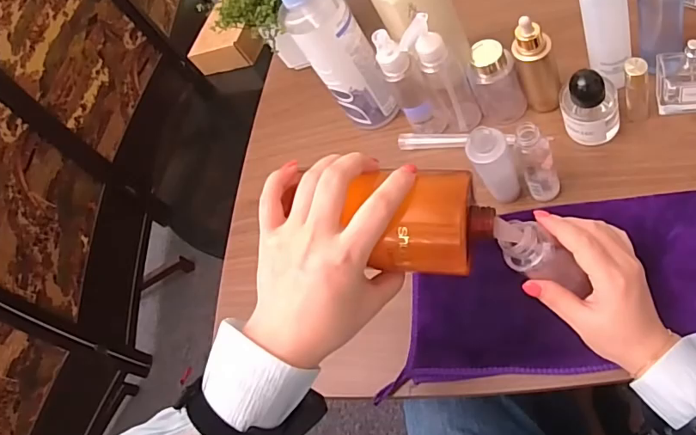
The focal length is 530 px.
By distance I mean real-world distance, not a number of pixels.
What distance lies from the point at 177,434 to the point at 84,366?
1156 millimetres

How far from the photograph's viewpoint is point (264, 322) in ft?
1.067

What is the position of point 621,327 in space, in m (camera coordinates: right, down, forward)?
(0.186, 0.080, 0.327)

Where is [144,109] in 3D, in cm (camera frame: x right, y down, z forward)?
(-71.1, -34.4, 168.3)

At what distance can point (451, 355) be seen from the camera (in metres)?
0.437

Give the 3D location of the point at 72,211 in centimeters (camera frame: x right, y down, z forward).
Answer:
(-77.0, -0.4, 131.0)

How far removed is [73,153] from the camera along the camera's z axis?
55.92 inches

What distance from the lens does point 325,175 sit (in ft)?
1.048

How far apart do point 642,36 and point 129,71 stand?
1.495 metres

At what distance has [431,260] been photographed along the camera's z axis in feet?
1.060

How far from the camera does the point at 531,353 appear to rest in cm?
40.9

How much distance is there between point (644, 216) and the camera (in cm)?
40.6

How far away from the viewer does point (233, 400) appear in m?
0.312

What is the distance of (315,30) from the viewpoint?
1.608 feet
